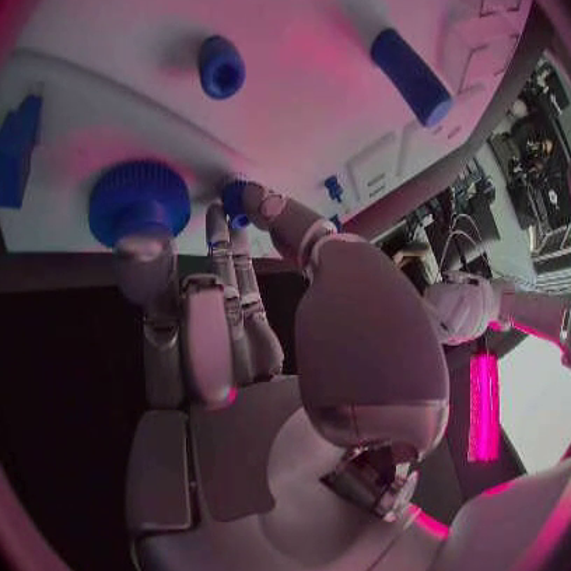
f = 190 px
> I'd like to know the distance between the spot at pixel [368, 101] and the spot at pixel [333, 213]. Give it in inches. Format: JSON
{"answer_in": 6.6}
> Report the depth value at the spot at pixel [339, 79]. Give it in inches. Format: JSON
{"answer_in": 2.6}
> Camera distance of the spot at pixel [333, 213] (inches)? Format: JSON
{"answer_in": 10.1}
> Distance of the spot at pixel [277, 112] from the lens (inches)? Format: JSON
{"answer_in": 3.0}
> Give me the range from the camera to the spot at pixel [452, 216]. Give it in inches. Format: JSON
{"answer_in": 23.3}
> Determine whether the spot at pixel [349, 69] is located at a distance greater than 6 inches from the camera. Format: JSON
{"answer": false}
